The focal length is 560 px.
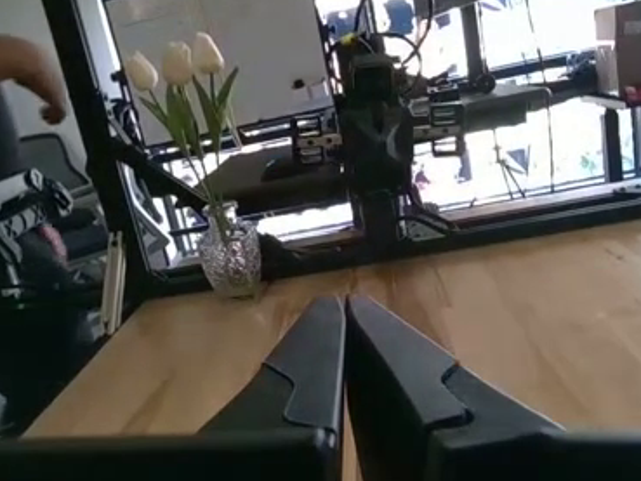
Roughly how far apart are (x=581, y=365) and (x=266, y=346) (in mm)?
300

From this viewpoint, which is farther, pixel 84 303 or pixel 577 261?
pixel 84 303

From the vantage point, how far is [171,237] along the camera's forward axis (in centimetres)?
88.6

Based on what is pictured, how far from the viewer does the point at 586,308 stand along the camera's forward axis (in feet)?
1.776

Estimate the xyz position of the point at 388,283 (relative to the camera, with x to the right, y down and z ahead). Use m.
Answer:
(0.083, 0.053, 0.701)

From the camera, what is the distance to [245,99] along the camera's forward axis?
3253 millimetres

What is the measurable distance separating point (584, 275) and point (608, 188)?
0.889 feet

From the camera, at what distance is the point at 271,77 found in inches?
126.78

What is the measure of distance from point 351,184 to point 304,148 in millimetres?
132

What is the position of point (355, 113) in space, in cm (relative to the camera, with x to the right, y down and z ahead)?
(3.7, -13.7, 60.7)

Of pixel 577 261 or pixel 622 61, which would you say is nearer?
pixel 577 261

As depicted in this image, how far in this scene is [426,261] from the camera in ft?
2.452

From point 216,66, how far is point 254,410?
0.595m

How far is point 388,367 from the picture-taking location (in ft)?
0.247

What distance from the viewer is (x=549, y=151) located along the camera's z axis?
122.99 inches

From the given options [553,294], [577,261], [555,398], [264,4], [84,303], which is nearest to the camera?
[555,398]

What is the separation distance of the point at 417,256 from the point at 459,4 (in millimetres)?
641

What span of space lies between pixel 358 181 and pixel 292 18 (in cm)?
268.6

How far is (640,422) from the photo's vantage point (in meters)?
0.383

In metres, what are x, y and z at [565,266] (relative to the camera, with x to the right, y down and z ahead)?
(0.274, 0.029, 0.642)

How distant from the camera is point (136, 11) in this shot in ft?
10.316

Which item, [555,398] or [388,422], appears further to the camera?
[555,398]

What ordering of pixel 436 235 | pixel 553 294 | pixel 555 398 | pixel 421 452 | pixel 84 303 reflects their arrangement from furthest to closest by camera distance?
1. pixel 84 303
2. pixel 436 235
3. pixel 553 294
4. pixel 555 398
5. pixel 421 452
